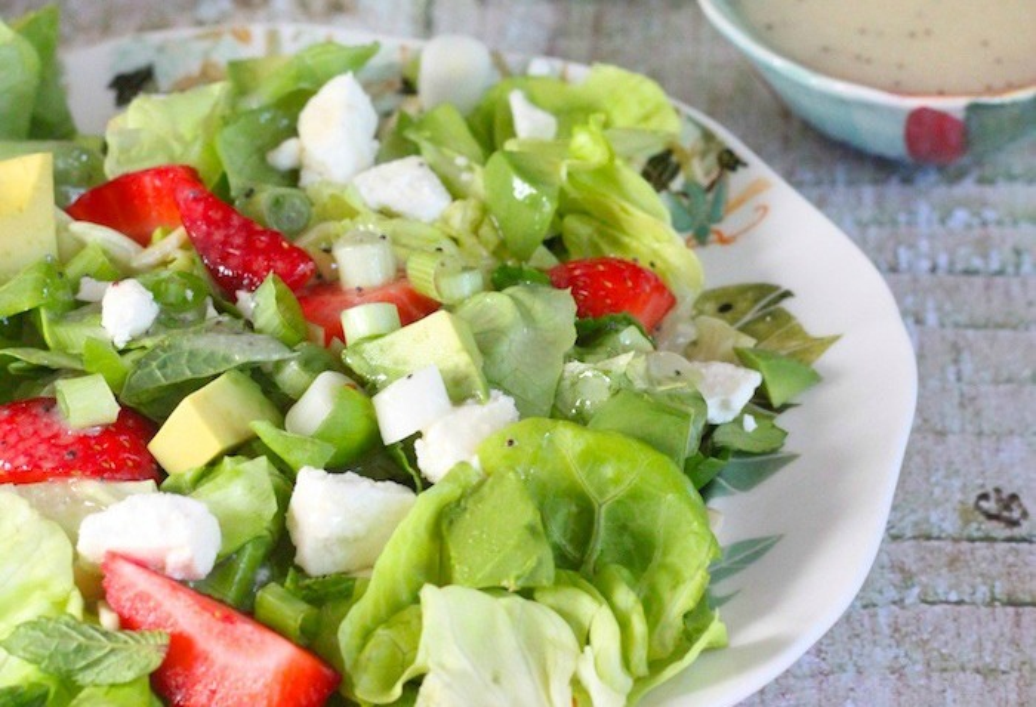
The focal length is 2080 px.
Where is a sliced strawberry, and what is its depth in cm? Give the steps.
Location: (239, 244)
Endpoints: (176, 204), (304, 284)
Size in pixels = sqrt((304 - 176)**2 + (284 - 204)**2) = 151 px
True size ~ 2.6 cm
Distance = focal length * true size / size in pixels = 2080 * 2.6 / 151 = 35.8 cm
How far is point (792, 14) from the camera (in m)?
0.464
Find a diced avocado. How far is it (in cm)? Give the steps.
Location: (424, 352)
Endpoints: (344, 351), (481, 360)
Size in pixels = sqrt((481 - 344)**2 + (360 - 351)**2) = 137 px
True size ~ 2.2 cm
Distance = focal length * true size / size in pixels = 2080 * 2.2 / 137 = 33.4 cm
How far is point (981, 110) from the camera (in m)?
0.427
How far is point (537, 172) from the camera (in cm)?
39.1
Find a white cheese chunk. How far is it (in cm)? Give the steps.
Location: (154, 534)
Endpoints: (79, 528), (219, 540)
Size in pixels = sqrt((219 - 79)**2 + (540 - 528)**2) = 141 px
True size ~ 2.1 cm
Distance = focal length * true size / size in pixels = 2080 * 2.1 / 141 = 31.0 cm
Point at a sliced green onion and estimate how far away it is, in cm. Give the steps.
Location: (443, 277)
Endpoints: (407, 266), (484, 289)
Size in pixels = sqrt((484 - 407)**2 + (289 - 266)**2) = 80 px
True size ~ 1.4 cm
Distance = focal length * true size / size in pixels = 2080 * 1.4 / 80 = 36.4 cm
